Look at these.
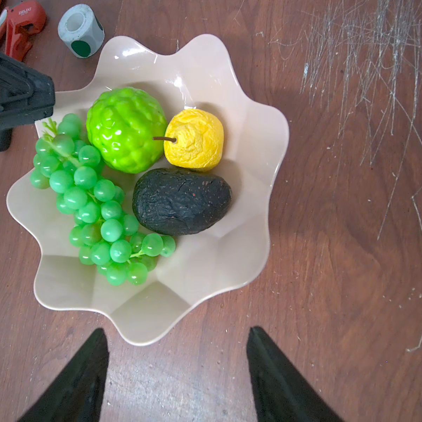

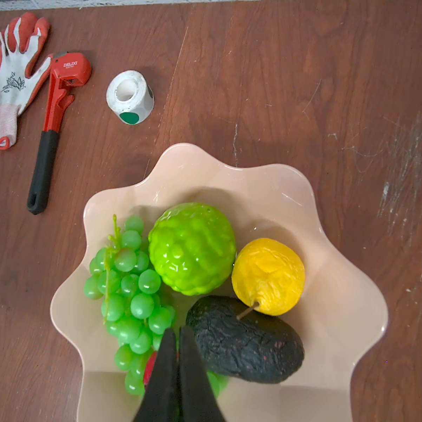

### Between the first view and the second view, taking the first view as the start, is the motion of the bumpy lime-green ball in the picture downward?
Yes

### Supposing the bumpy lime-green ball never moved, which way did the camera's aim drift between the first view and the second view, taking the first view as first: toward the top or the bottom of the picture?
The top

